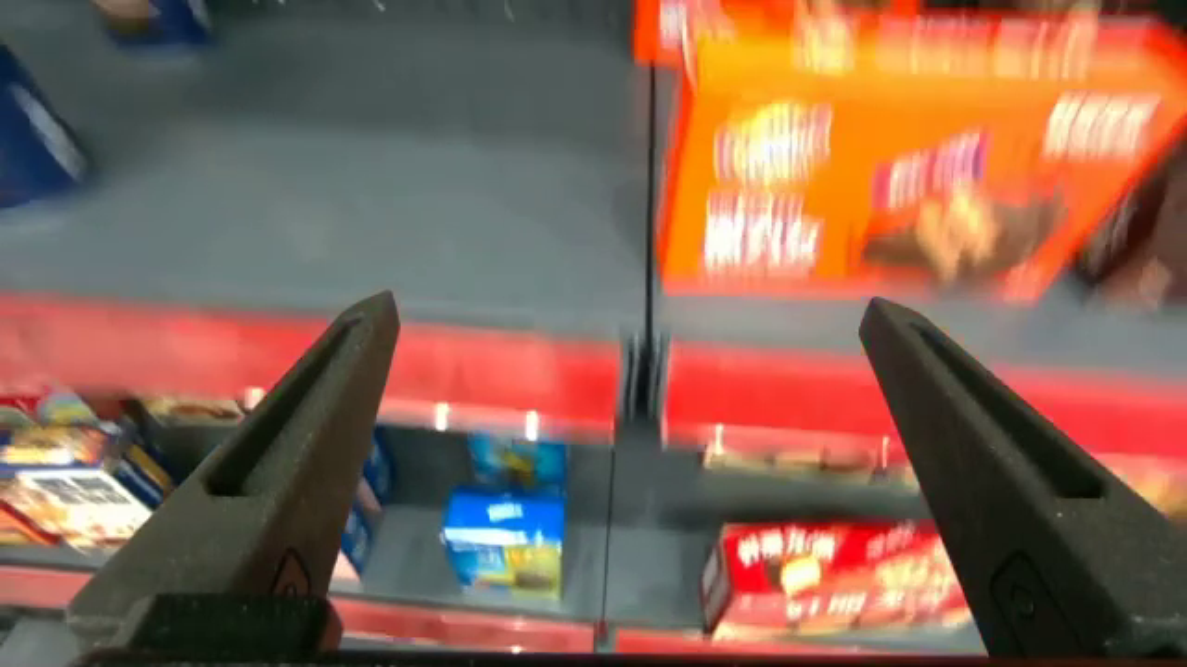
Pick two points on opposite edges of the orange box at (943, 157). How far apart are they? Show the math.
Physical size ~ 17.8 cm
Opposite edges: (668, 157), (1158, 157)
Size in pixels = 1158 - 668 = 490 px
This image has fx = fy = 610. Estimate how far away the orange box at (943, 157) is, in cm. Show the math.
Distance from the camera = focal length * physical size / size in pixels = 610 * 17.8 / 490 = 22.2 cm
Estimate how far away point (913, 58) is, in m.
0.212
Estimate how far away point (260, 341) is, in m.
0.261
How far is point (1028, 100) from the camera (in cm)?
20.6
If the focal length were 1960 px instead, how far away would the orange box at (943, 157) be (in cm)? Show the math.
Distance from the camera = focal length * physical size / size in pixels = 1960 * 17.8 / 490 = 71.2 cm
